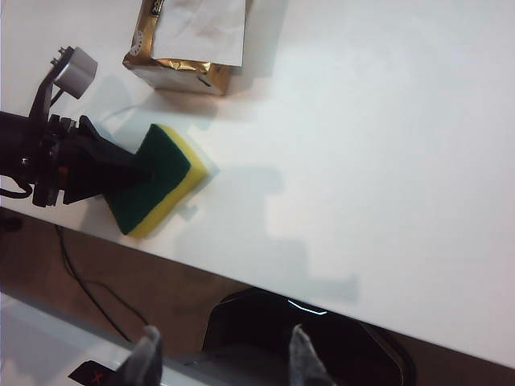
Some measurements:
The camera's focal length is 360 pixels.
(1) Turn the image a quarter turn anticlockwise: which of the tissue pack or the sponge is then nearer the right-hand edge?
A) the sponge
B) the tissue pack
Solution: A
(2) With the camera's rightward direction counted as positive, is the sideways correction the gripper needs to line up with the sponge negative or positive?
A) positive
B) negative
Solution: B
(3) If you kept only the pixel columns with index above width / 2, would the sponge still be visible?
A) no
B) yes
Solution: A
